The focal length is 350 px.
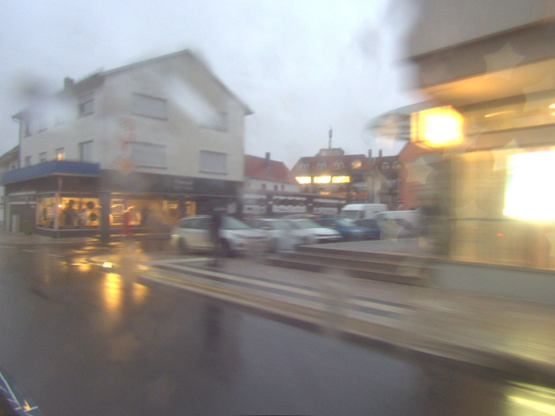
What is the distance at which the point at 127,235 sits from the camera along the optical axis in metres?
22.6

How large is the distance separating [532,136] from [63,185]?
938 inches

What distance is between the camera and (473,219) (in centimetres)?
663

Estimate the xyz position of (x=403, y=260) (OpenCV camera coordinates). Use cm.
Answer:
(296, 120, 809)

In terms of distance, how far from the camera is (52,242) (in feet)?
65.8

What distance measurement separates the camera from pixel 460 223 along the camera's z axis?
6811 millimetres

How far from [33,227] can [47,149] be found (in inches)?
259

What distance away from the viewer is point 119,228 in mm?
23993

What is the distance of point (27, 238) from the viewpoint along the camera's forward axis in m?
21.4

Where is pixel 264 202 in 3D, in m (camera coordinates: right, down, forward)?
(-1.40, -0.57, 36.67)

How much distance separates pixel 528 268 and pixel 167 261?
27.9ft

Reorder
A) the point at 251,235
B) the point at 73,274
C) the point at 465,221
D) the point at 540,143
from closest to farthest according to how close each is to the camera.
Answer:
the point at 540,143 → the point at 465,221 → the point at 251,235 → the point at 73,274

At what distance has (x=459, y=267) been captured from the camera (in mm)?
6719

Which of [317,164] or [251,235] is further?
[317,164]

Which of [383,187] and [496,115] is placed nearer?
[496,115]

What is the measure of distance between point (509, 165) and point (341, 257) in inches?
165

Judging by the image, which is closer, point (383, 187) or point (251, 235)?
point (251, 235)

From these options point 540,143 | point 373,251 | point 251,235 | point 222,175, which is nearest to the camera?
point 540,143

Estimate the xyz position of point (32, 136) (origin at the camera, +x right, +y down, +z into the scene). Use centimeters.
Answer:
(-2091, -598, 2957)

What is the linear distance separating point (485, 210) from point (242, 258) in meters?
7.58

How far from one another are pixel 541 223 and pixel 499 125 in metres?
1.84

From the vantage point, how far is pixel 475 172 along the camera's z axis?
6.60 metres

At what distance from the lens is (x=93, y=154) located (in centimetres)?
2239
